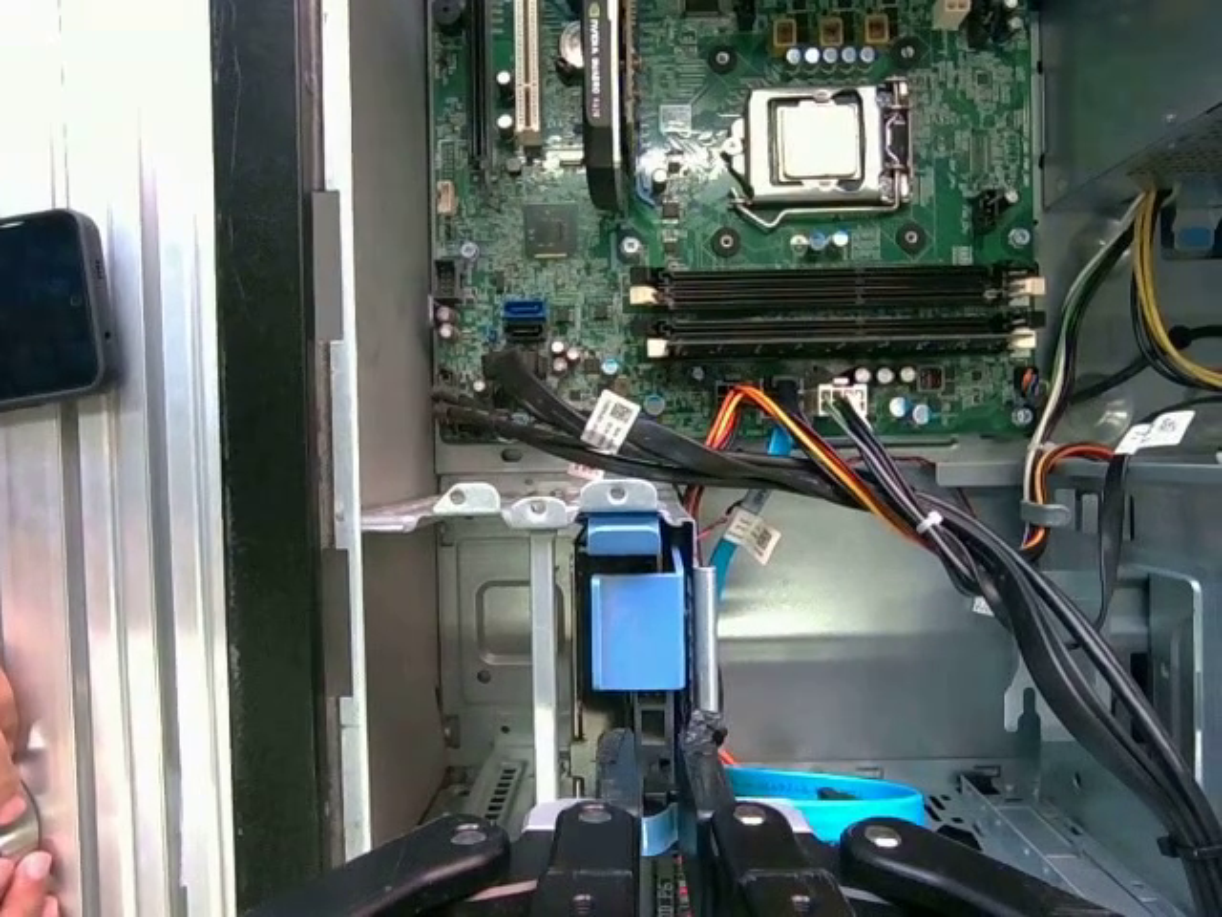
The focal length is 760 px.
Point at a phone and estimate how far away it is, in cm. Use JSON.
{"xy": [58, 342], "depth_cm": 32.1}
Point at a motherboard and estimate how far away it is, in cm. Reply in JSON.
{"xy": [697, 195], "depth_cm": 30.9}
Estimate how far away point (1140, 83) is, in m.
0.255
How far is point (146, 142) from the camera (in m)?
0.331
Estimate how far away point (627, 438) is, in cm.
24.5
